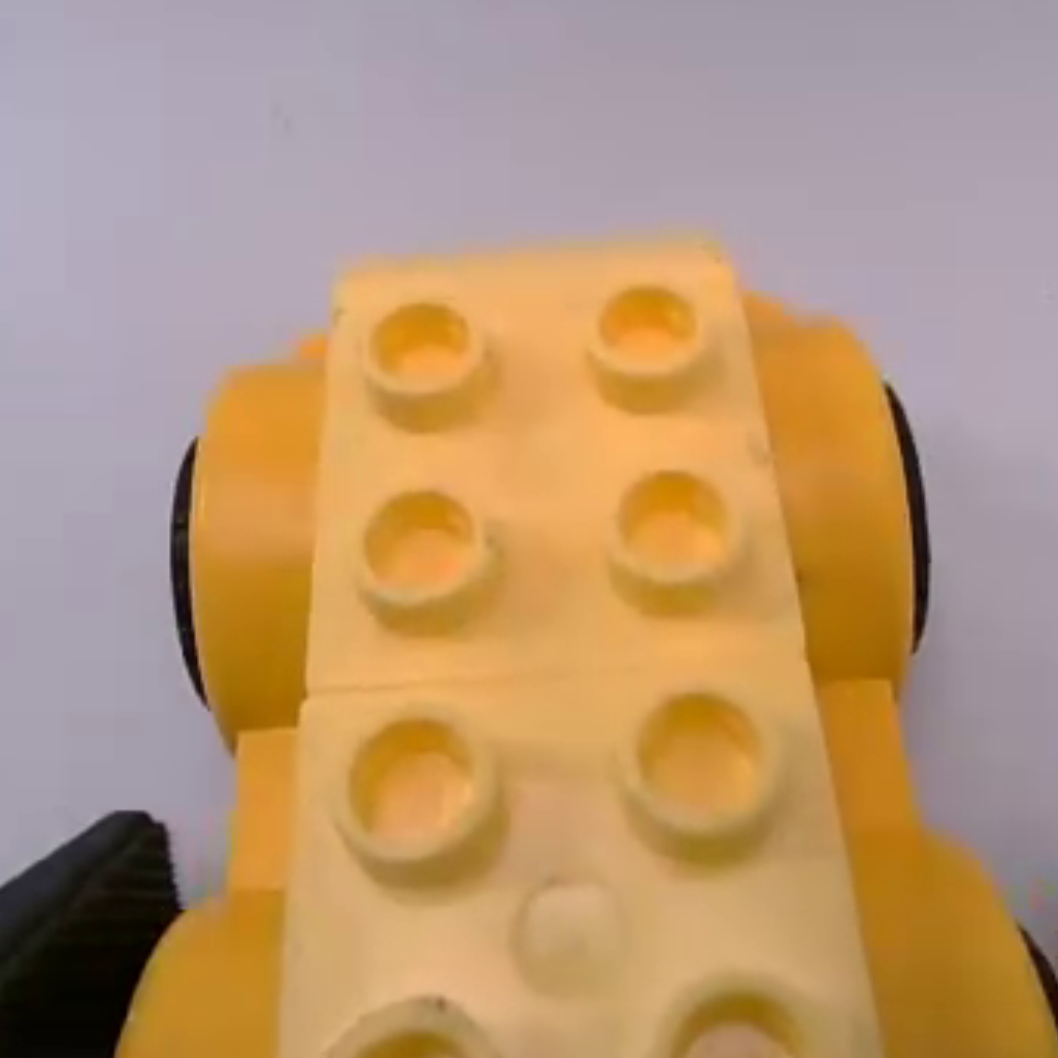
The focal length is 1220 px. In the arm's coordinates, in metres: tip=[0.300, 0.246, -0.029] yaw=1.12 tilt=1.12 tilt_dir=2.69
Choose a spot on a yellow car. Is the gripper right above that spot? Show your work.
Yellow car: pixel (552, 604)
Where the gripper would land: (622, 873)
Gap right in the image ~ -0.004 m
Gap up in the image ~ 0.007 m
Image right, in the arm's axes = (cos(yaw), sin(yaw)) = (cos(1.12), sin(1.12)) = (0.436, 0.900)
Image up, in the arm's axes = (-sin(yaw), cos(yaw)) = (-0.900, 0.436)
Move = gap right * image right + gap up * image up = -0.004 * (0.436, 0.900) + 0.007 * (-0.900, 0.436) = (-0.008, -0.001) m
Target = tip + move = (0.300, 0.246) + (-0.008, -0.001) = (0.292, 0.245) m
Length of the move = sqrt((-0.008)**2 + (-0.001)**2) = 0.008 m
Lined up (within 0.02 m)? 0.008 < 0.02, so yes
